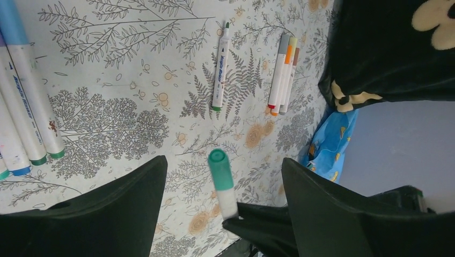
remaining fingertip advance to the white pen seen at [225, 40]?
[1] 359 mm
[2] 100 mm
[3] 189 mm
3
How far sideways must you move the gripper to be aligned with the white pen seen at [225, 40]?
3 mm to the left
